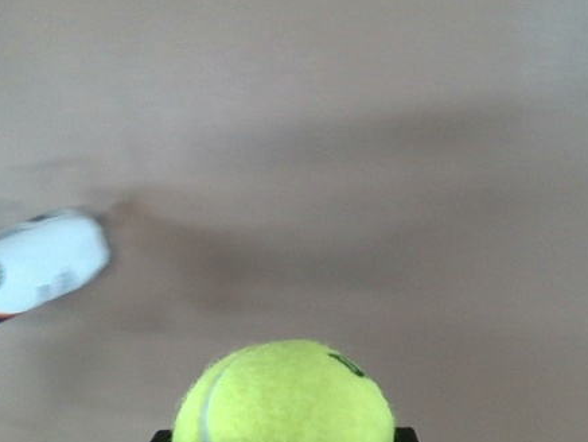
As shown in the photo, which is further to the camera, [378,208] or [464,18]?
[378,208]

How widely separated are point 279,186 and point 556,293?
222 mm

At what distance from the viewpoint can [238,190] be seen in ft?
1.451

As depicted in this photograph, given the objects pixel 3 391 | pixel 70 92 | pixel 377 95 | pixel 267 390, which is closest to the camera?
pixel 267 390

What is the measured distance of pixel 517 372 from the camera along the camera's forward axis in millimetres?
376

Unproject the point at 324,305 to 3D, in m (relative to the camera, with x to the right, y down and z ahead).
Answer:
(0.026, 0.071, 0.434)

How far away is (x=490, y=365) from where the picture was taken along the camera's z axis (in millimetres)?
384

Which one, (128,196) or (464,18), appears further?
(128,196)

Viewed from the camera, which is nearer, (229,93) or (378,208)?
(378,208)

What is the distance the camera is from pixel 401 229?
0.388m

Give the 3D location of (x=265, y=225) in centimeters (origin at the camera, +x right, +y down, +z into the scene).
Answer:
(-2.3, 0.4, 44.0)

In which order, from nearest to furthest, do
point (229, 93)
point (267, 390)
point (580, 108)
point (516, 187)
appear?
point (267, 390) < point (580, 108) < point (516, 187) < point (229, 93)

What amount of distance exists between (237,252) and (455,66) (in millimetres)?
232

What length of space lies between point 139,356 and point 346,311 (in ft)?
0.812

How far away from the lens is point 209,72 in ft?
1.395

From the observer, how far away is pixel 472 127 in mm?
349

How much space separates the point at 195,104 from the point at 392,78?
6.52 inches

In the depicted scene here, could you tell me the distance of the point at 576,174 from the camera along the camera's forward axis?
328mm

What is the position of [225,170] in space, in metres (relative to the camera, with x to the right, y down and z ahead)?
(-0.057, -0.042, 0.443)

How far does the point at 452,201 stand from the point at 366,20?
13.7 cm

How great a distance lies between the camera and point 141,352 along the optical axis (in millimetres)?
542

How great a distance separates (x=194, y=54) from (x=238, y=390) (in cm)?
34.9

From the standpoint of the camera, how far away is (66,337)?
0.589 m
